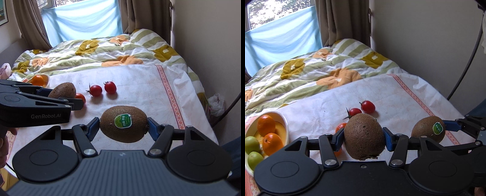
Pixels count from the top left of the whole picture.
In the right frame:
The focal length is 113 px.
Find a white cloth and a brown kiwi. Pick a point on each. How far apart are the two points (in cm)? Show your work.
White cloth: at (395, 96), depth: about 33.6 cm
Brown kiwi: at (364, 143), depth: about 11.4 cm
Difference across the image: about 11.8 cm
Depth difference = 33.6 - 11.4 = 22.2 cm
Distance = sqrt(difference across the image^2 + depth difference^2) = sqrt(11.8^2 + 22.2^2) = 25.1 cm
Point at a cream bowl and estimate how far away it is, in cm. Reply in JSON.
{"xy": [286, 124], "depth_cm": 22.3}
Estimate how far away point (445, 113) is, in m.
0.26
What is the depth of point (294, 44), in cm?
106.6
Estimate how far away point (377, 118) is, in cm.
28.1
